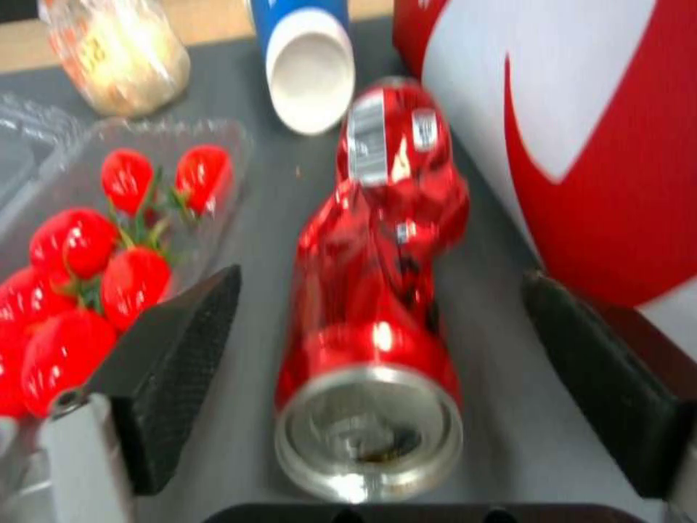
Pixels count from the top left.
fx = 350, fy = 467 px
- depth check: the spot at column 581, row 53 beyond the spot at column 267, row 223? Answer yes or no.
- no
- Given the spot at column 642, row 192 and the spot at column 491, row 322, return the one farther from the camera.
- The spot at column 491, row 322, I'd say.
- What distance separates the spot at column 581, row 53 from the spot at column 491, row 322?
- It comes to 85 millimeters.
- Report the depth value at the spot at column 153, row 248.
- Looks like 188 millimeters.
- I'm trying to tell which is farther from the camera, the spot at column 476, row 339 or the spot at column 25, row 154.
- I'd go with the spot at column 25, row 154.
- Estimate how far the spot at column 476, row 339 lies from the spot at column 153, row 248 in the physical scene.
- Around 167 millimeters.
